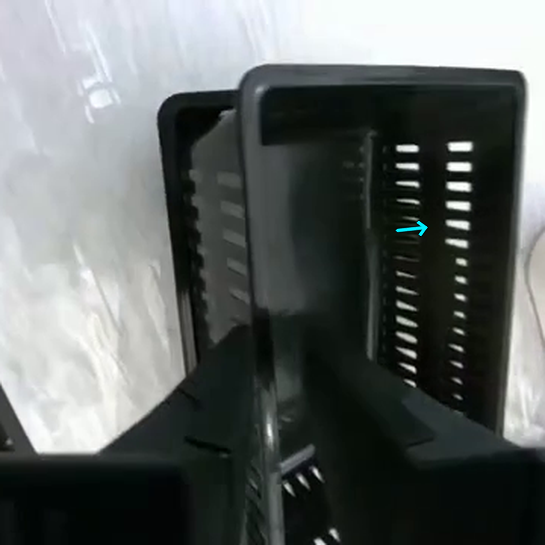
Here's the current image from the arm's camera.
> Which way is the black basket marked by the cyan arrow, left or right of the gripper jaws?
right
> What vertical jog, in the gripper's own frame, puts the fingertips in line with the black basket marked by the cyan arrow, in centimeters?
up by 0.7 centimeters
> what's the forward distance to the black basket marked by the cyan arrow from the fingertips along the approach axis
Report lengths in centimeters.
7.5 centimeters
